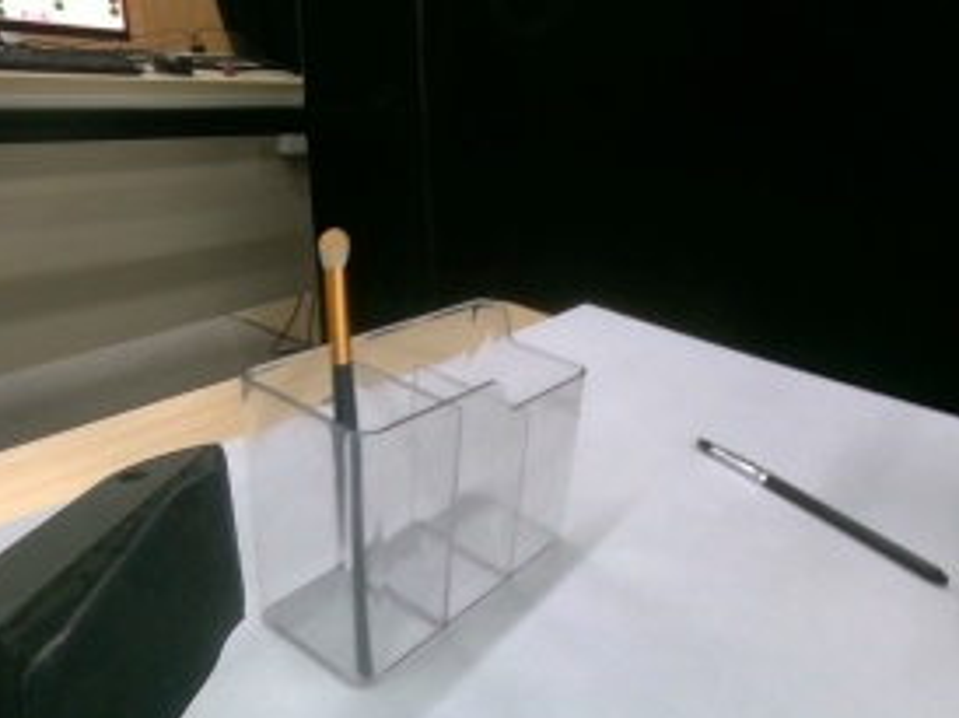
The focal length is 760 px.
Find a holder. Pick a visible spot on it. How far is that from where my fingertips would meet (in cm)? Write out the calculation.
Where the fingertips would meet: pixel (597, 471), depth ≈ 11.4 cm
Holder: pixel (404, 502), depth ≈ 24.3 cm
Ahead = object depth - fingertip depth = 24.3 - 11.4 = 12.9 cm
Right of the fingertips ≈ -5.1 cm
Down from the fingertips ≈ 1.9 cm
Distance = √(ahead² + right² + down²) = √(12.9² + (-5.1)² + 1.9²) = 14.0 cm
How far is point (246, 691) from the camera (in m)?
0.255
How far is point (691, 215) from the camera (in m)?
1.252
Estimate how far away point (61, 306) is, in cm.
141.1
